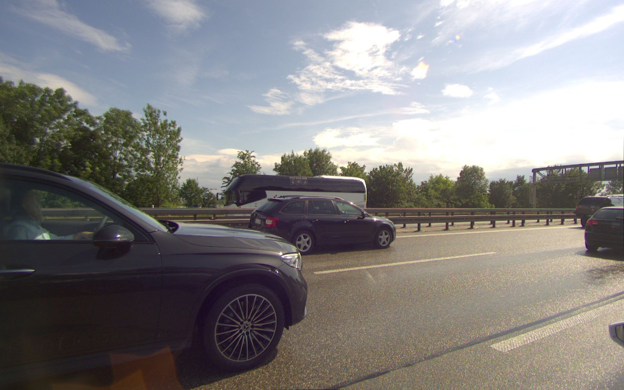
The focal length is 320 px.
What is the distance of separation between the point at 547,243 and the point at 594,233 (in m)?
1.52

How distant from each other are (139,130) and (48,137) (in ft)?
25.5

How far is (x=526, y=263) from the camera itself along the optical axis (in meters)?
7.36

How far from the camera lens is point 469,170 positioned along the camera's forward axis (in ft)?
198

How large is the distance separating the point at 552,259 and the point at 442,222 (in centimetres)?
1096

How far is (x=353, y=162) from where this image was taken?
60918mm

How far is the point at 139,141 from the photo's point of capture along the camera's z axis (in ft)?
117

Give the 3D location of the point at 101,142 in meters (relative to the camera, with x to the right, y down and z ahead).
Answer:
(-20.58, -5.04, 30.89)

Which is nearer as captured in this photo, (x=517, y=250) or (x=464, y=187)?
(x=517, y=250)

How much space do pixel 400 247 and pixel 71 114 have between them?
114 ft

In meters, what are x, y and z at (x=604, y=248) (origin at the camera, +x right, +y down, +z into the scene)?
(8.86, 1.49, 9.75)

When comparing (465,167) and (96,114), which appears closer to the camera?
(96,114)

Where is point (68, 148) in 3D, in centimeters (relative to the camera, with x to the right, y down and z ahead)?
(-2257, -430, 2939)

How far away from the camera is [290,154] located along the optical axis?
130ft

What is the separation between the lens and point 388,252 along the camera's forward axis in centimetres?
820

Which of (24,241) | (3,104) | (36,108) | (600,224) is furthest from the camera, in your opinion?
(36,108)

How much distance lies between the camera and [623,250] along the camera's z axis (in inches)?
375

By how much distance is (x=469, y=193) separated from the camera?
57.4 meters

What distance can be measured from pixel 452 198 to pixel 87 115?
53063mm

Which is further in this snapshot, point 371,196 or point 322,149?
point 322,149

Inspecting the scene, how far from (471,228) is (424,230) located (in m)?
2.85

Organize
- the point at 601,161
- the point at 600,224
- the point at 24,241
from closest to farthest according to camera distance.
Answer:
the point at 24,241, the point at 600,224, the point at 601,161

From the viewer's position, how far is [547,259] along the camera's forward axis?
7956mm
